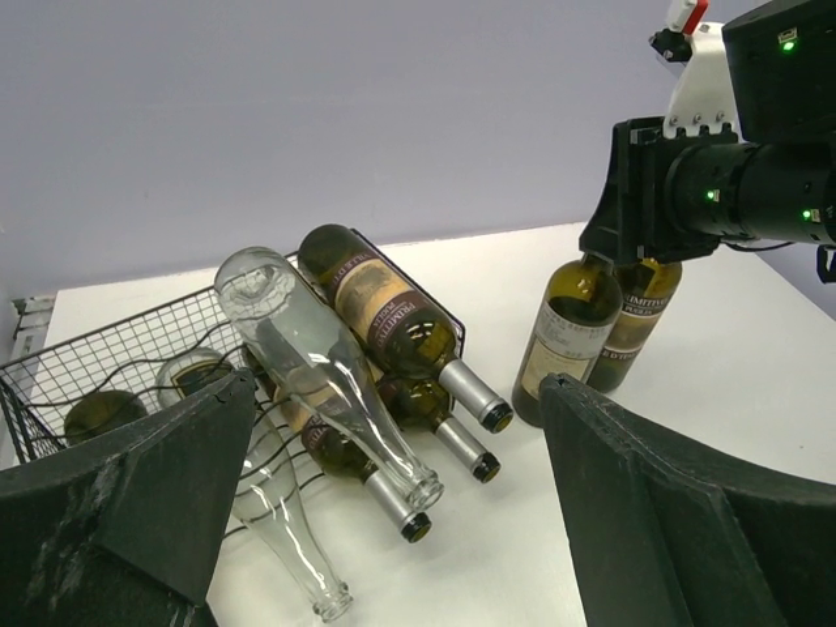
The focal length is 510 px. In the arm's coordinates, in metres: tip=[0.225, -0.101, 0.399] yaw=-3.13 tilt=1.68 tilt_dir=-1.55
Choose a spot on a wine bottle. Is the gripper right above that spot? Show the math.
Wine bottle: pixel (337, 456)
Spot straight below the gripper: below the image
Error right in the image ≈ -0.047 m
Error up in the image ≈ 0.170 m
Image right, in the arm's axes = (cos(yaw), sin(yaw)) = (cos(-3.13), sin(-3.13)) = (-1.000, -0.012)
Image up, in the arm's axes = (-sin(yaw), cos(yaw)) = (0.012, -1.000)
Move = error right × image right + error up × image up = -0.047 × (-1.000, -0.012) + 0.170 × (0.012, -1.000) = (0.049, -0.169) m
Target = tip + move = (0.225, -0.101) + (0.049, -0.169) = (0.274, -0.270) m
Distance to move = √(0.049² + (-0.169)²) = 0.176 m
Lined up (within 0.02 m)? 0.176 ≥ 0.02, so no
